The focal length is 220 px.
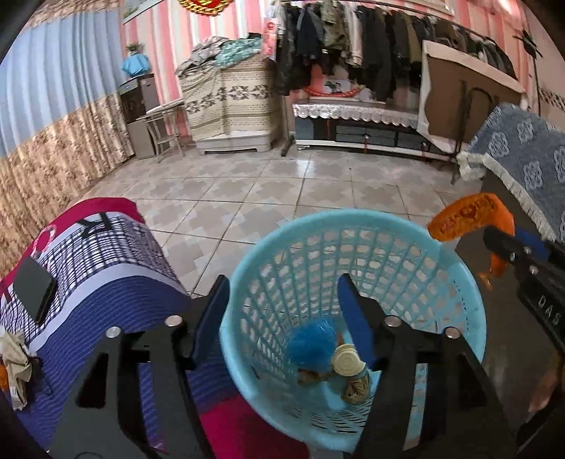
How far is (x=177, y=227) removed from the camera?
1.071 meters

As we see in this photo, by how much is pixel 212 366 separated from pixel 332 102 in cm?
184.6

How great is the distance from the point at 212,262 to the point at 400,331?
2.868ft

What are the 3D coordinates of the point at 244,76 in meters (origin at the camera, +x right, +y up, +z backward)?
(-0.286, 1.125, -1.357)

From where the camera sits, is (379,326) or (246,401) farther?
(246,401)

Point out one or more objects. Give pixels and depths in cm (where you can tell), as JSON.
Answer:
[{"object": "light blue plastic basket", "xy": [456, 279], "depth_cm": 17.5}, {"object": "blue plastic bag", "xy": [311, 341]}, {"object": "can", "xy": [348, 360]}, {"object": "dark phone", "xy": [34, 286]}]

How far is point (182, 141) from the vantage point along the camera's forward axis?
7.089ft

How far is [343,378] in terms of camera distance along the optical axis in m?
0.288

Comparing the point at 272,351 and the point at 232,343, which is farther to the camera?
the point at 272,351

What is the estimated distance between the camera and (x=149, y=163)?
1.969 metres

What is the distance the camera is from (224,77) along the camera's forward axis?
1.371m

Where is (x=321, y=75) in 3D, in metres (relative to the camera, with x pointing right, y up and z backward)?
(0.341, 1.319, -1.573)

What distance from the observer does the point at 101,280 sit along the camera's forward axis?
0.175m

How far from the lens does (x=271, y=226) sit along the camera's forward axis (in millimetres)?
1017

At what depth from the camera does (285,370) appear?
0.927 feet

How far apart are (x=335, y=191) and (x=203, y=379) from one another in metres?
1.195

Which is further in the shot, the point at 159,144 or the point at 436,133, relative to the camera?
the point at 159,144

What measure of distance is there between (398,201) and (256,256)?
113.6cm
